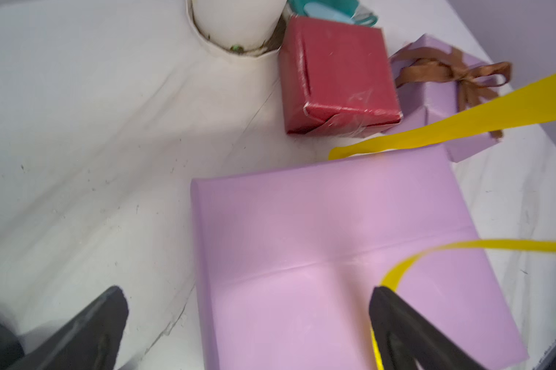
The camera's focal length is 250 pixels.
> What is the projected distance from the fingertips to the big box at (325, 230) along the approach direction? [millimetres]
80 mm
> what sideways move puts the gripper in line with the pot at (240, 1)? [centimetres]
left by 1.4 cm
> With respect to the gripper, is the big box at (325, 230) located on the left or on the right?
right
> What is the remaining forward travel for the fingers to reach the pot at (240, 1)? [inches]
11.1 in
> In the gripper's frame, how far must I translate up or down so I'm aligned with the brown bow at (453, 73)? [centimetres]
up by 3.6 cm
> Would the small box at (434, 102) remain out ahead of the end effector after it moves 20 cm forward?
yes
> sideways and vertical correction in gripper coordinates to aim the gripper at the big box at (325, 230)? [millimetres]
right by 55 mm and down by 38 mm
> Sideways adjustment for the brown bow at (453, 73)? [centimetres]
right by 27.8 cm
